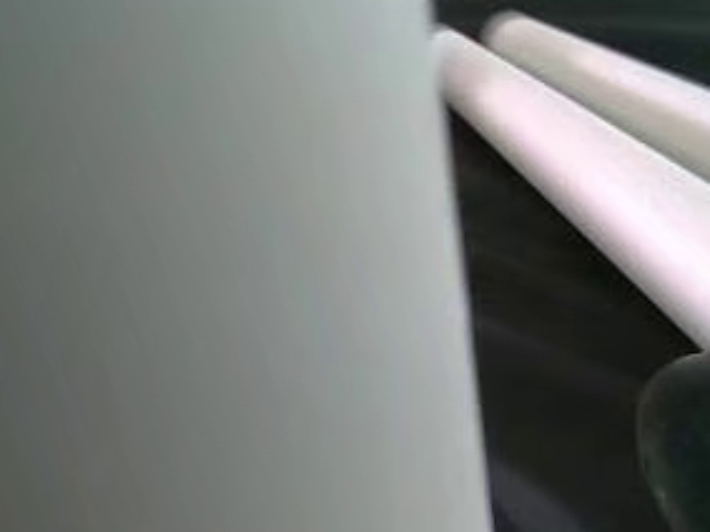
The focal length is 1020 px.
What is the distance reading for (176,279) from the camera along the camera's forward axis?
0.077 meters

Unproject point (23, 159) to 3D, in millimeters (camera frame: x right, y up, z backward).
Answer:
(-25, 8, -76)

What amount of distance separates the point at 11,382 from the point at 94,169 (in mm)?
17

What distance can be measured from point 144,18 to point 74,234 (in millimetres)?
17

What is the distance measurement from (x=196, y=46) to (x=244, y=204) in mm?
13

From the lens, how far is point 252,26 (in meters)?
0.074

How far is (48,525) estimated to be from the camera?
0.222 ft

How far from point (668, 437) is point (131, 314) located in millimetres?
57

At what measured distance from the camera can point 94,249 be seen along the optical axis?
7.6cm

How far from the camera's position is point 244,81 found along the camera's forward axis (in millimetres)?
76

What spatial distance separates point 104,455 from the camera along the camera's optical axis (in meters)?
0.071

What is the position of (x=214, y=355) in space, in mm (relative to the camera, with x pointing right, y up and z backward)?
(-11, -7, -79)

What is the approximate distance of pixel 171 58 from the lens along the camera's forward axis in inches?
2.94

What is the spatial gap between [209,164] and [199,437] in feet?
0.068

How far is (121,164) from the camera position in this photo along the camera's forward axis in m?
0.076

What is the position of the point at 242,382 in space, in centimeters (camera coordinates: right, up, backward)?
(-0.9, -0.9, -7.9)

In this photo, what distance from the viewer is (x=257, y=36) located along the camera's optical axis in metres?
0.075
